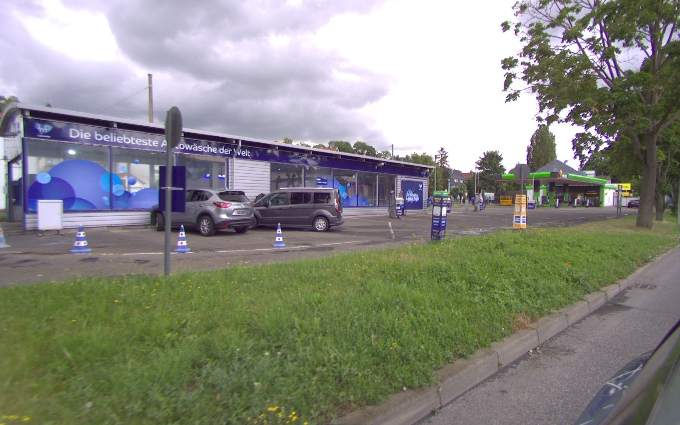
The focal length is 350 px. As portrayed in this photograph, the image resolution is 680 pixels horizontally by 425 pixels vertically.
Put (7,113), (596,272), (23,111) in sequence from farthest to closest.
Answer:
(7,113), (23,111), (596,272)

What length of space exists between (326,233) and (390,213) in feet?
38.5

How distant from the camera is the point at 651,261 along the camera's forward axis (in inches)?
348

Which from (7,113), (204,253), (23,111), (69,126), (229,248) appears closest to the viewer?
(204,253)

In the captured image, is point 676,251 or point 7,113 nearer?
point 676,251

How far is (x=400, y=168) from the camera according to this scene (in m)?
28.4

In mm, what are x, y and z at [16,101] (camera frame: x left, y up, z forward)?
(10070, 3240, 11105)

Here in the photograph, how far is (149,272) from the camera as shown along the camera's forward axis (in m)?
6.31

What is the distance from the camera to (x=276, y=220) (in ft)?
48.6

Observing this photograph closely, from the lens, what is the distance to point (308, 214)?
14.7m

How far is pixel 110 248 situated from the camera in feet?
29.9

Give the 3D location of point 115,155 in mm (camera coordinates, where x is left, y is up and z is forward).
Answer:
(12124, 2815, 19392)

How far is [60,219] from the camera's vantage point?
1183 centimetres

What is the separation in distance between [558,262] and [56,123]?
15.5 meters

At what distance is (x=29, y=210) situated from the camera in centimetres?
1182

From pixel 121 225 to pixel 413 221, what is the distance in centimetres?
1505

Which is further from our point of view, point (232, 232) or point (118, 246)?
point (232, 232)

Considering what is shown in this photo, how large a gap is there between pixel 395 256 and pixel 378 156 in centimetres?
1849

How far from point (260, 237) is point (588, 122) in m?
21.1

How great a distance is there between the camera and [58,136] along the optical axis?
12352 millimetres

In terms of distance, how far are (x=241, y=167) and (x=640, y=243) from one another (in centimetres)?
1608

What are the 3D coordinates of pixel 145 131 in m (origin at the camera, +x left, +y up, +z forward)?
(7.79, 3.02, 14.38)

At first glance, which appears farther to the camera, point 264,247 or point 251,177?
point 251,177
